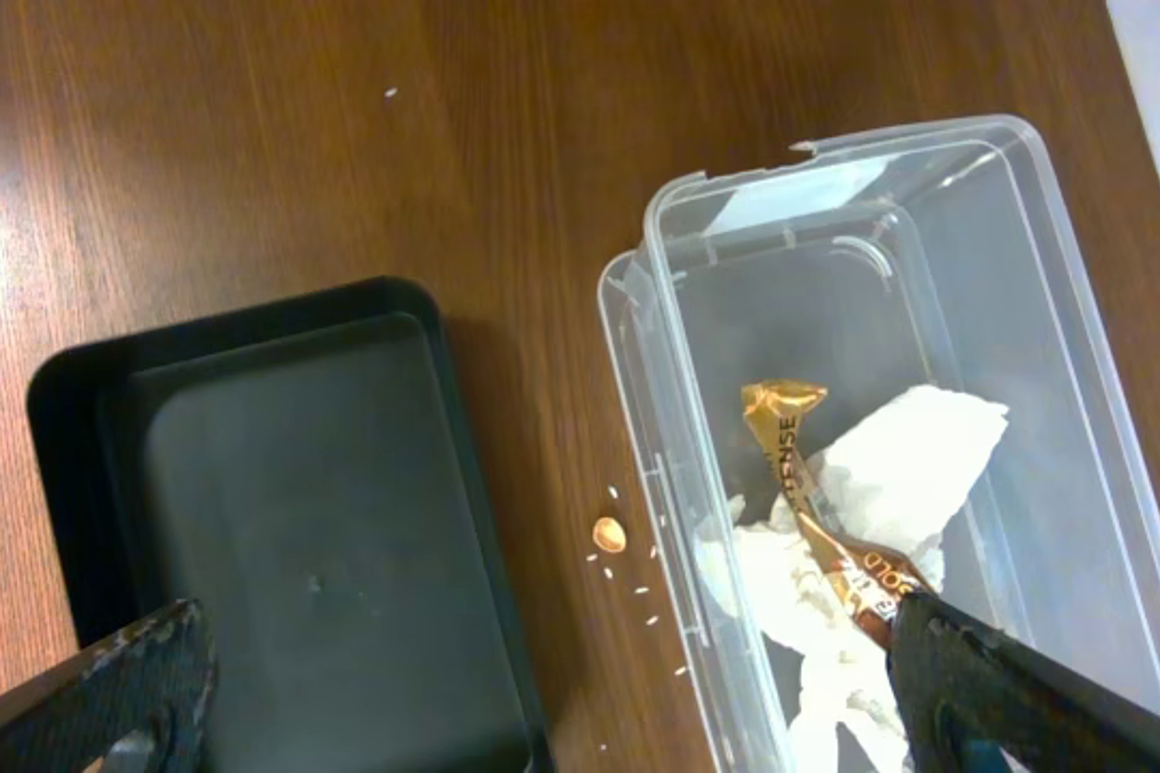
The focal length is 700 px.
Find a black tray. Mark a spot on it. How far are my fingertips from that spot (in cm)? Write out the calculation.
Where the fingertips would meet: at (551, 636), depth ≈ 9.5 cm
Black tray: at (252, 436), depth ≈ 35.3 cm
Forward = object depth − fingertip depth = 35.3 − 9.5 = 25.8 cm
Right of the fingertips ≈ -15.4 cm
Down from the fingertips ≈ -0.9 cm
Distance = √(forward² + right² + down²) = √(25.8² + (-15.4)² + (-0.9)²) = 30.1 cm
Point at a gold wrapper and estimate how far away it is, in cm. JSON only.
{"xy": [868, 570], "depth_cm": 33.6}
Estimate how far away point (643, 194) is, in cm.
39.4
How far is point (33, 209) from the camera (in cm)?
35.2
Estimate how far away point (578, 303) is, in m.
0.383
